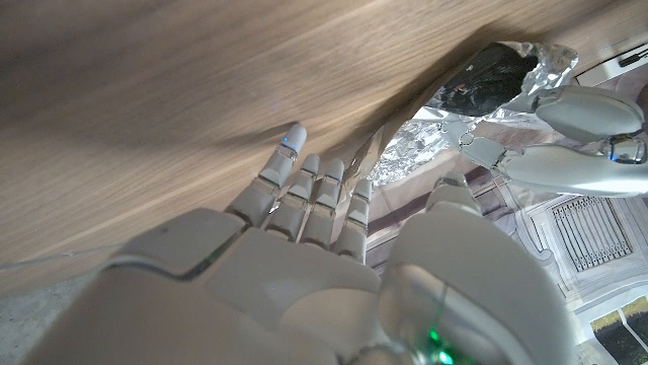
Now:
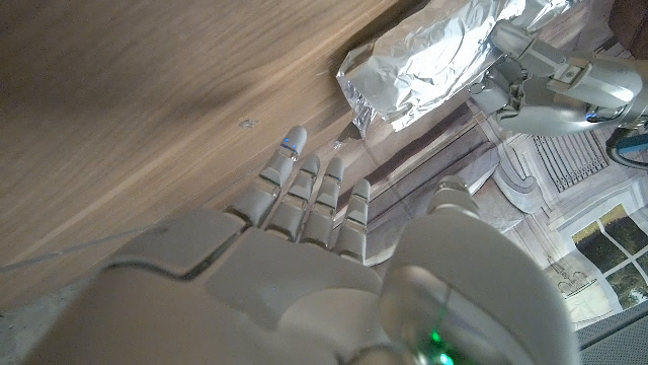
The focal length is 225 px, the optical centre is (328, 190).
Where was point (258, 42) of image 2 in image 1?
[316, 100]
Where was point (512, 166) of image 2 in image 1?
[529, 236]
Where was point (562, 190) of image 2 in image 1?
[581, 270]
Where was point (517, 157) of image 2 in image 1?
[535, 227]
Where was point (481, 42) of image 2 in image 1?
moved
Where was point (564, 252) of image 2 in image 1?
[581, 339]
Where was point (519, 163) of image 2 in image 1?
[537, 234]
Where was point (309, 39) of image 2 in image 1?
[359, 100]
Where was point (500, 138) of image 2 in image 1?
[519, 205]
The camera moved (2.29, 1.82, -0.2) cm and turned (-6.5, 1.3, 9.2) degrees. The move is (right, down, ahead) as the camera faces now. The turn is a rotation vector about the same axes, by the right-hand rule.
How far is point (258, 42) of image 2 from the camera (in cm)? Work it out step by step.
Match in image 1: (316, 100)
Lens distortion: small, but non-square pixels can throw off triangulation
Depth by eye ≈ 14.2 cm
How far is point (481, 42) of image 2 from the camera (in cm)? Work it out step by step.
Match in image 1: it moved, so can't triangulate
Depth by eye ≈ 20.2 cm
